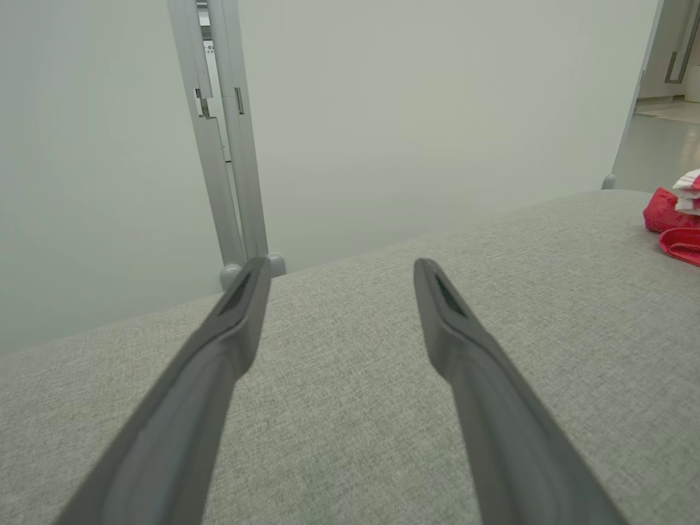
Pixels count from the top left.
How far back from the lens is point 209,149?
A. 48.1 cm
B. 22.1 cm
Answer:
A.
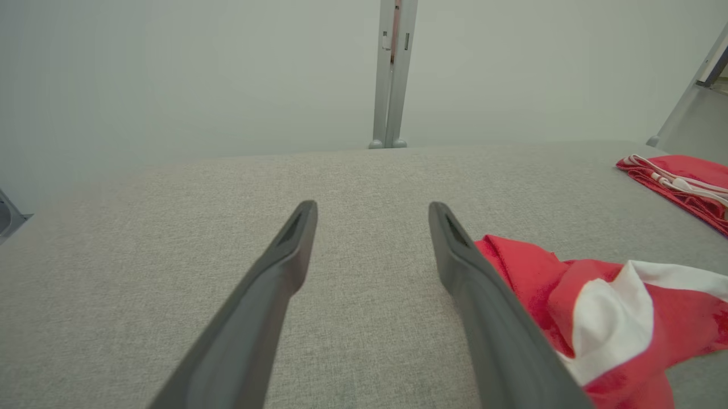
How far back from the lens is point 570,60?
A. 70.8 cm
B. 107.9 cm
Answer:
A.
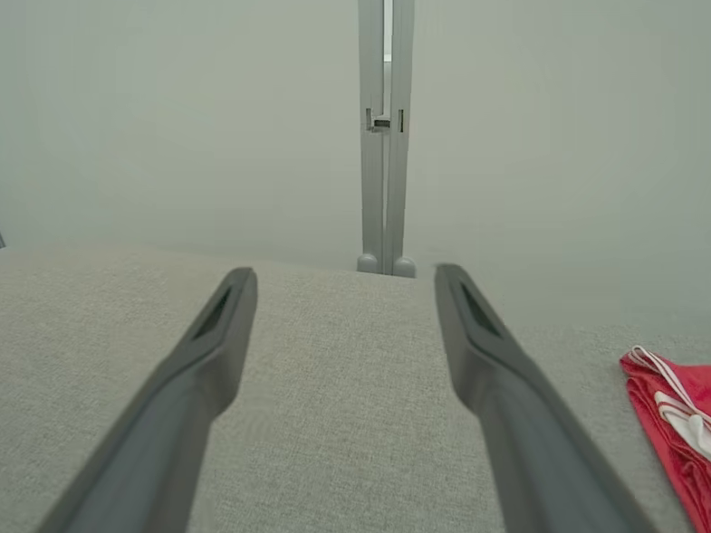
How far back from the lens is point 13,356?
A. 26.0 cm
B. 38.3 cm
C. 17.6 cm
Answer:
B.
